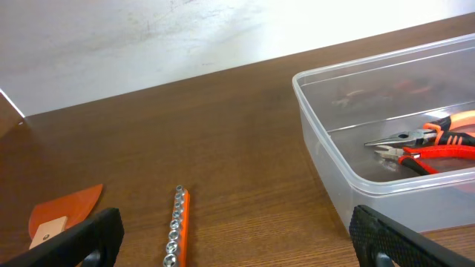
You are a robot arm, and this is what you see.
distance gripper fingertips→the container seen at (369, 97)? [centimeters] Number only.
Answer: 29.6
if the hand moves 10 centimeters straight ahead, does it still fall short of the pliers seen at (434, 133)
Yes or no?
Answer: Yes
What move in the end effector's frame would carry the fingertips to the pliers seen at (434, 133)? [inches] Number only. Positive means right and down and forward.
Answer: [+9.5, +2.2, +7.6]
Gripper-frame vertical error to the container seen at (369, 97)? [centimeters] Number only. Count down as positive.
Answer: +2.4
